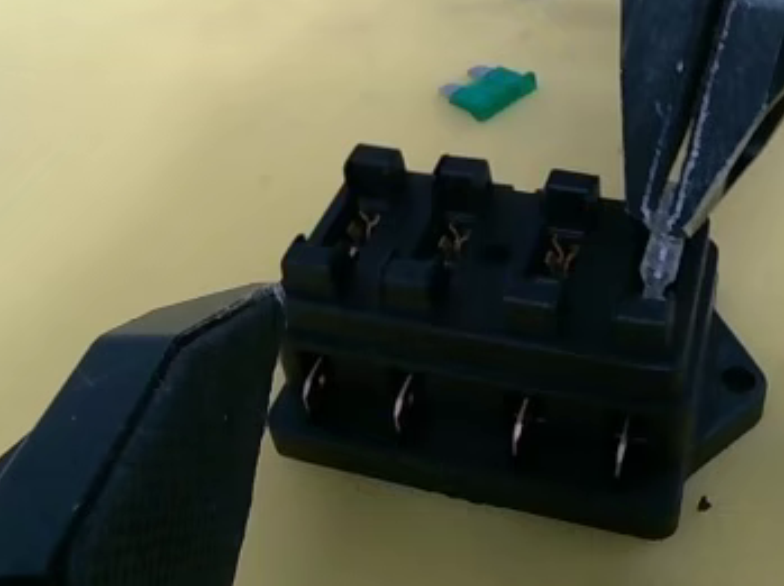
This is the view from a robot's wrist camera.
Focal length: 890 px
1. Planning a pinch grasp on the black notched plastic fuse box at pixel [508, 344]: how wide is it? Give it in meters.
Somewhere near 0.051 meters.
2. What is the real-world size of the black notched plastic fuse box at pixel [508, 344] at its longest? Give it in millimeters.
My estimate is 76 millimeters.
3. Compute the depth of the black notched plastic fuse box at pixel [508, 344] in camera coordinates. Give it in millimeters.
The depth is 121 millimeters.
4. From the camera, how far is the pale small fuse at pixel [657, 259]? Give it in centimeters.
Roughly 11.9 centimeters from the viewpoint.
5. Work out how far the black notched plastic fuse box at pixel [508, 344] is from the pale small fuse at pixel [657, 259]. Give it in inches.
Best guess: 0.9 inches.
